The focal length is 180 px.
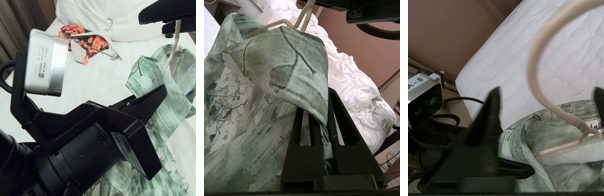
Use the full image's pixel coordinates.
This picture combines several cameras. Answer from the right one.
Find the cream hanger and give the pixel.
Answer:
(551, 108)

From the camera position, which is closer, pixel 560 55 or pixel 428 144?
pixel 428 144

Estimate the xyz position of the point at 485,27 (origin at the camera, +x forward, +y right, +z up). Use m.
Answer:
(1.630, -0.177, 0.628)

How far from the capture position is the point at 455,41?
1592mm

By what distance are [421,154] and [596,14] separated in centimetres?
63.8

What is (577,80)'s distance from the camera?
1.707ft

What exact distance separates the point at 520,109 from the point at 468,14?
3.948 ft

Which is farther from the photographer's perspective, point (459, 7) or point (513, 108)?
point (459, 7)

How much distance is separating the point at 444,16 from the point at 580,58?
48.86 inches

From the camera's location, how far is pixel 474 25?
157.6 centimetres

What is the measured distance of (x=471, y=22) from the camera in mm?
1549

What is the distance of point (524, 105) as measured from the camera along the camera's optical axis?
0.60 metres

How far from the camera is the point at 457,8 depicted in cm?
144.2

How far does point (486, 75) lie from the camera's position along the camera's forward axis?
746 mm

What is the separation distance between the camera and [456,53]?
65.41 inches

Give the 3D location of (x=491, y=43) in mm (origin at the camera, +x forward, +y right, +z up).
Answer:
(828, -64, 249)

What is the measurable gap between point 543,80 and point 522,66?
114 mm
